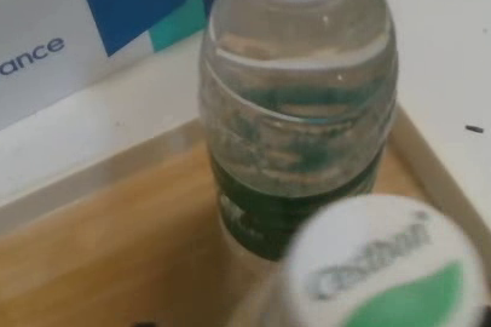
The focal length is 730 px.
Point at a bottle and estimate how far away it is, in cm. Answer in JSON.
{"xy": [300, 61], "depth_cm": 18.5}
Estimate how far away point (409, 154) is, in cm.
33.2
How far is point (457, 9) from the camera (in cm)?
37.0
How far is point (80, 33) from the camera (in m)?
0.346
